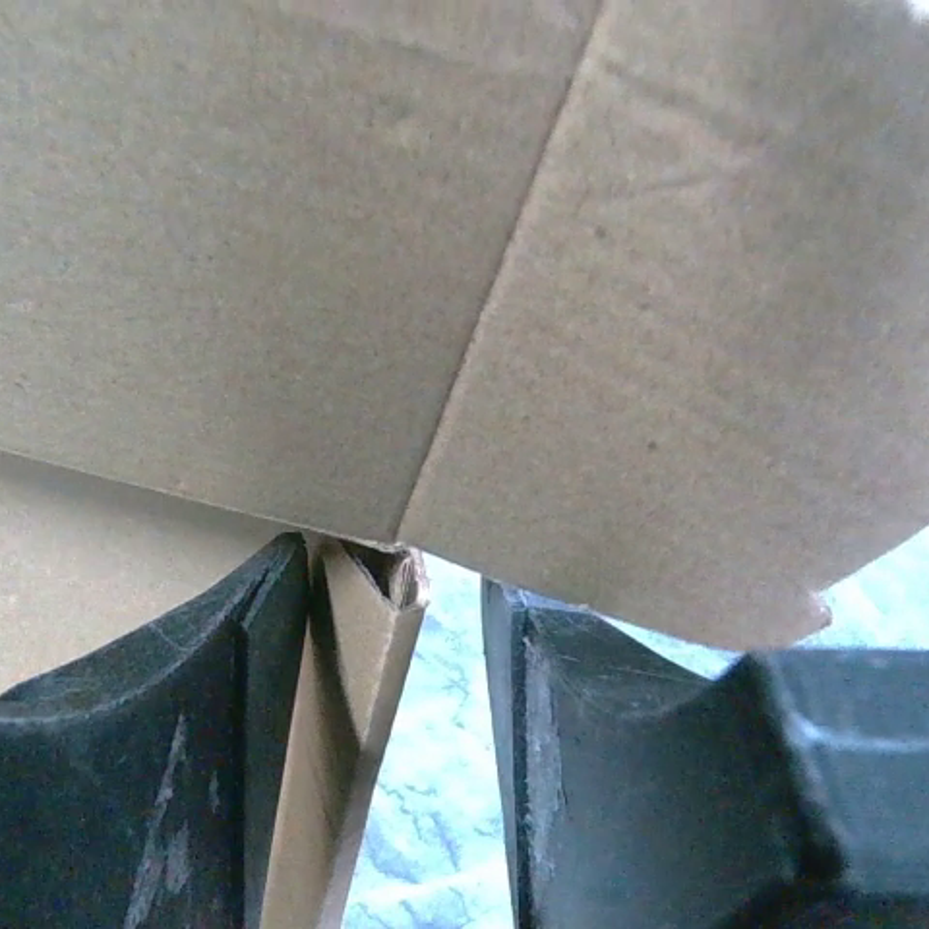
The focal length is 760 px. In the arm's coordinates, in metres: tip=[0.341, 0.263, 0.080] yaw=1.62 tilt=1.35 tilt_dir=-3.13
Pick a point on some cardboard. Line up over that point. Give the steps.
Cardboard: pixel (628, 314)
Going straight down, the gripper lands at: (409, 545)
Gap right in the picture: about 0.011 m
Gap up in the picture: about -0.003 m
Picture right, in the arm's axes = (cos(yaw), sin(yaw)) = (cos(1.62), sin(1.62)) = (-0.049, 0.999)
Picture up, in the arm's axes = (-sin(yaw), cos(yaw)) = (-0.999, -0.049)
Move = gap right * picture right + gap up * picture up = 0.011 * (-0.049, 0.999) + (-0.003) * (-0.999, -0.049) = (0.002, 0.011) m
New position = tip + move = (0.341, 0.263) + (0.002, 0.011) = (0.343, 0.274) m
Length of the move = sqrt(0.002^2 + 0.011^2) = 0.011 m
Lined up to begin with (within 0.02 m)? 0.011 < 0.02, so yes
